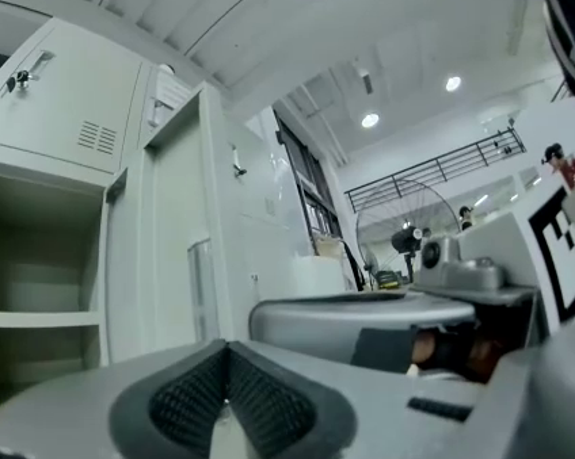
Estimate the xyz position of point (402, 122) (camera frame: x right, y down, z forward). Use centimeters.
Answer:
(333.8, -295.2, 541.3)

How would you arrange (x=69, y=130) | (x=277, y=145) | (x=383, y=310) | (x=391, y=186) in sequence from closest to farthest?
(x=383, y=310), (x=69, y=130), (x=277, y=145), (x=391, y=186)

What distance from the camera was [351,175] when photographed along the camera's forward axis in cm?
629.9

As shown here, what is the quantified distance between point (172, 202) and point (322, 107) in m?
5.386

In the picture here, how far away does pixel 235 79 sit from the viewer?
1.509m

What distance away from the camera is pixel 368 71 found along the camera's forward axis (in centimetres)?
370.6

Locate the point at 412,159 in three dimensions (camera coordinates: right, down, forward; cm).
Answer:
(361.4, -196.1, 559.5)

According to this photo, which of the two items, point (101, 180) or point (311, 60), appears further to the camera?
point (311, 60)

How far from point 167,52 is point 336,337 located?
1.794m

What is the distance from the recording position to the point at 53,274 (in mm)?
333

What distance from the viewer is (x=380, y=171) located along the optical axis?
5.981 meters

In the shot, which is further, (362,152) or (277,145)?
(362,152)

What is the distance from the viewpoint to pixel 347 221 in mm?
5657

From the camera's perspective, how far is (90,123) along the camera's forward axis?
0.236 metres

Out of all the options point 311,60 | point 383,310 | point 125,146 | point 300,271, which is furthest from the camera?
point 311,60

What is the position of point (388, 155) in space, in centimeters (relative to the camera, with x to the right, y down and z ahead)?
(301.4, -214.6, 589.3)

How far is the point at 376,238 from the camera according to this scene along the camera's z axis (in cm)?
592.4

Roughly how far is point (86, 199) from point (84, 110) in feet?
0.579

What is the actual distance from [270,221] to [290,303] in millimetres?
622

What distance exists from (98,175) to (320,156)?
20.047 feet

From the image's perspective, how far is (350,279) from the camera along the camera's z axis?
2406 mm

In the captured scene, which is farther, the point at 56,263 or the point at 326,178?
the point at 326,178

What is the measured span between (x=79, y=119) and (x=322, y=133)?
229.10 inches
